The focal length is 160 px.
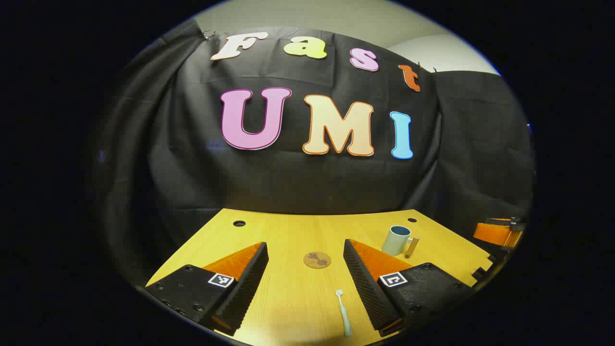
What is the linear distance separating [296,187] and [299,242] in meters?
0.271

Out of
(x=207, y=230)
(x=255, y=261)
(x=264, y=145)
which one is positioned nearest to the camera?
(x=255, y=261)

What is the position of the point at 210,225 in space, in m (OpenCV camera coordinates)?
(-0.361, 0.211, 0.466)

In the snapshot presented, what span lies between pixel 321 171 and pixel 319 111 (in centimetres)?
28.9

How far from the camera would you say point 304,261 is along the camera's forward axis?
36.1cm

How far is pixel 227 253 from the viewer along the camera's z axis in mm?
347

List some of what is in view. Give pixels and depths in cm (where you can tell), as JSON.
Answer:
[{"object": "cup", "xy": [399, 240], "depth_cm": 34.4}, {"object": "round coaster", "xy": [316, 260], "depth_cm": 37.1}, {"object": "tabletop", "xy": [288, 231], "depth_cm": 52.4}, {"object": "toothbrush", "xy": [344, 313]}]

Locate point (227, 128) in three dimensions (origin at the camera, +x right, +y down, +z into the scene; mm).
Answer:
(-325, -225, 547)

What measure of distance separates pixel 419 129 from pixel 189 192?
4.097ft

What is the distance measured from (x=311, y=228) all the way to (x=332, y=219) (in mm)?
126

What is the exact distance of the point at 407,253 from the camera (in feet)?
1.093

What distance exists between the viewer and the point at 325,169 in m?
0.644

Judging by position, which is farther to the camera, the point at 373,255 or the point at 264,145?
the point at 264,145

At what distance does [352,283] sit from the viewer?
10.72 inches

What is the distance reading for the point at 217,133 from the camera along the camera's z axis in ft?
1.791

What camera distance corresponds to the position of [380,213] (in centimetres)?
71.8

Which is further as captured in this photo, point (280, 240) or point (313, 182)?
point (313, 182)

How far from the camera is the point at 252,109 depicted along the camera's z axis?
21.64 inches
